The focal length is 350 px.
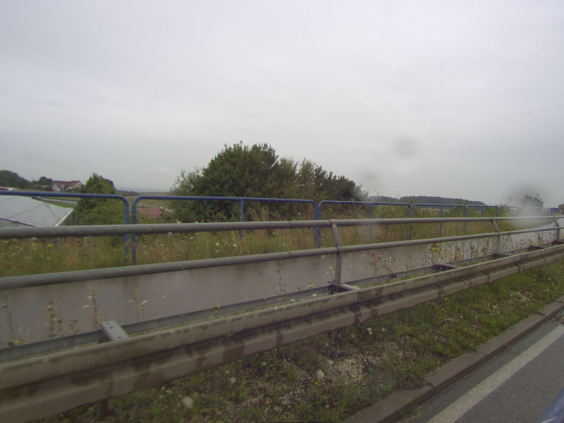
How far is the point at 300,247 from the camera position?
783 cm

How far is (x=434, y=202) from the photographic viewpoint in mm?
11612

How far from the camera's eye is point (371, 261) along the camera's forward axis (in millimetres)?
7009

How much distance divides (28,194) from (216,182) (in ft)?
82.9

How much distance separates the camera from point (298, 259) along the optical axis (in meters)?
7.31

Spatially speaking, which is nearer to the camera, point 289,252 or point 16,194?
point 16,194

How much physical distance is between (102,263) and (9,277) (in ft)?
3.59

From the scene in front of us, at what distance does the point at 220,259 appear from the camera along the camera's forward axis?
6627 millimetres

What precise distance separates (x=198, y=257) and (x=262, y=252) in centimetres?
126

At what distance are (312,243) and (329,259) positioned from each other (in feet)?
1.79

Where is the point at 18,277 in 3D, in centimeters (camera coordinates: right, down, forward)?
(-341, 83, 473)

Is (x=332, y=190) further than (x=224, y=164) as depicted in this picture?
Yes

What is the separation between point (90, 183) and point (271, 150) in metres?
33.6

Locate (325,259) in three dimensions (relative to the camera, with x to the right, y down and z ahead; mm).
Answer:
(911, 959, 7229)

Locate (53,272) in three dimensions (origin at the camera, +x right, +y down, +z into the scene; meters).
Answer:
(-3.16, 0.81, 5.04)

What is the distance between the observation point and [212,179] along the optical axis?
29.6 meters

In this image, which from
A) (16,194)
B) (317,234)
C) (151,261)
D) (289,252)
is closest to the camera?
(16,194)

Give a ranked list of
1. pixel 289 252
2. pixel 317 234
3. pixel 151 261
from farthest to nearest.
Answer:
pixel 317 234 → pixel 289 252 → pixel 151 261

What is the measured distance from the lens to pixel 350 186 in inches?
1526

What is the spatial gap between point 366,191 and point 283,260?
111 feet

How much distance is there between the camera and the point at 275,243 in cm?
737

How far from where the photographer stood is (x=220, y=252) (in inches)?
274

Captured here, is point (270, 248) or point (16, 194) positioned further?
point (270, 248)
